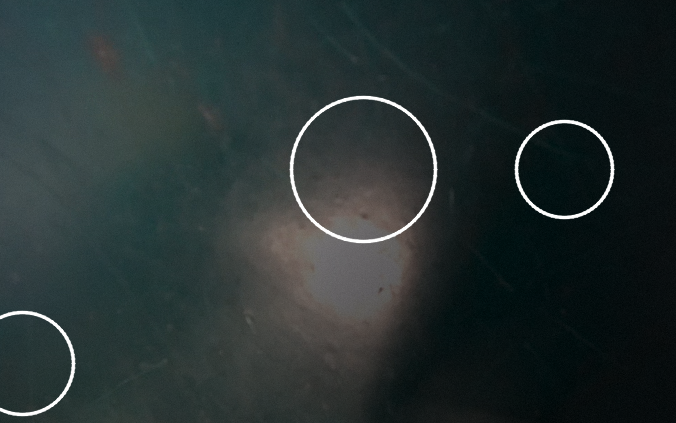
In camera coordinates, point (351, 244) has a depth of 84 mm.
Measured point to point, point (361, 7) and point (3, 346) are 120 mm apart.
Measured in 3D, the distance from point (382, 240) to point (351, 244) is 6 mm.
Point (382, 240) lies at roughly 82 mm from the camera.
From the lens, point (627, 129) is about 61 mm away.
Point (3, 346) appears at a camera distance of 131 mm.
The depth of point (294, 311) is 95 mm.
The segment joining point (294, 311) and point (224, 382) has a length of 28 mm.
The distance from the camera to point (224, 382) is 110 mm.
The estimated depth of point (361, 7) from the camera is 69 mm.
